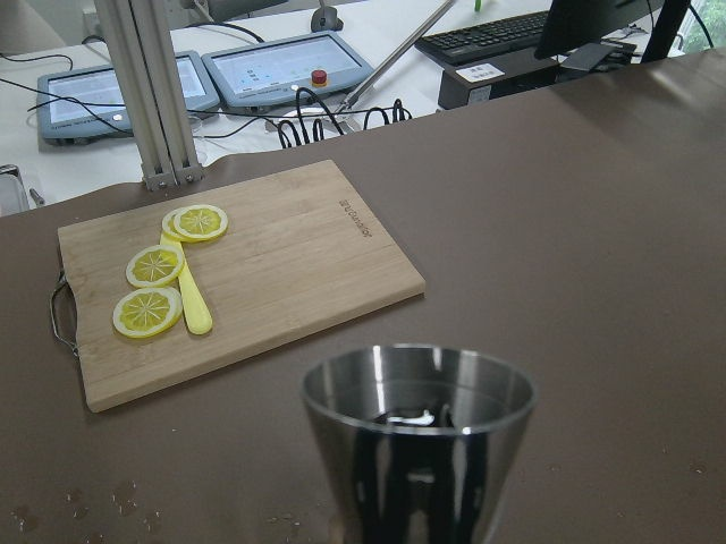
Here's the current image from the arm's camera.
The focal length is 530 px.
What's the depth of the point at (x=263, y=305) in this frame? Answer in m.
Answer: Roughly 0.514m.
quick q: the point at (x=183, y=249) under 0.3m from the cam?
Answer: No.
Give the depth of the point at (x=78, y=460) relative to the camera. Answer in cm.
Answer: It's roughly 42.0cm from the lens.
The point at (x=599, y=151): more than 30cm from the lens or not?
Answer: Yes.
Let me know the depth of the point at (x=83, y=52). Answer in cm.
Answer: 111.1cm from the camera.
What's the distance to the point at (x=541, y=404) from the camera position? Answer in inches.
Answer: About 18.6in.
